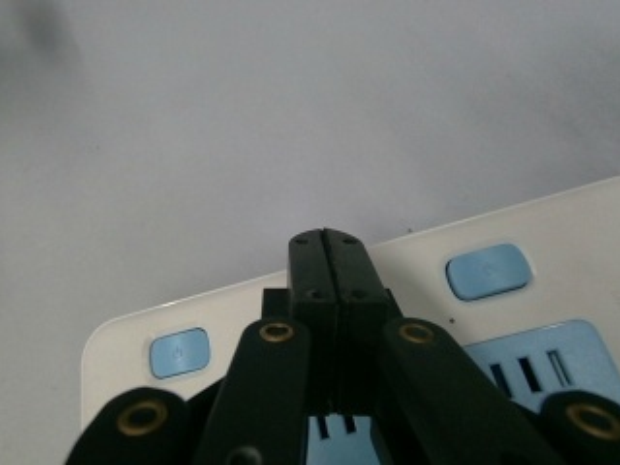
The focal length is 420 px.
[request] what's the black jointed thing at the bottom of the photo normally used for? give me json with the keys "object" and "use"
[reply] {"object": "black gripper", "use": "grabbing and holding things"}
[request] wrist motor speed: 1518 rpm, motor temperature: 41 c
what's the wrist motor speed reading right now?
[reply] 1518 rpm
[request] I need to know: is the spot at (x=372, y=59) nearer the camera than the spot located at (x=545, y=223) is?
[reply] No.
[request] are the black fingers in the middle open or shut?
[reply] they're shut, with the tips pressed together.
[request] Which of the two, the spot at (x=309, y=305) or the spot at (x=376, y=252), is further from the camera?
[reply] The spot at (x=376, y=252).
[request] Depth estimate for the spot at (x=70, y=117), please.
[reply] 7.9 in.
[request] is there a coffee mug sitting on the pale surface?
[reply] no, there's no mug in view.
